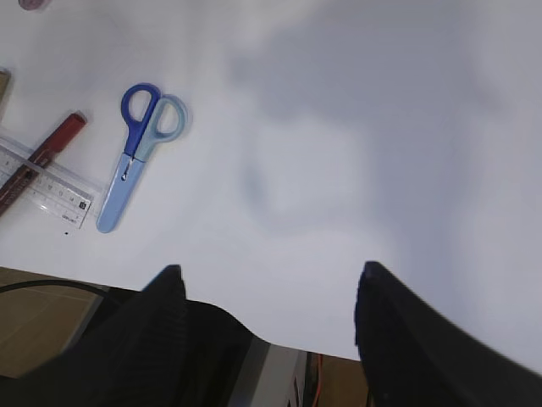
Checking the blue scissors at pixel [144, 133] against the ruler at pixel [52, 192], the one nearer my gripper is the blue scissors.
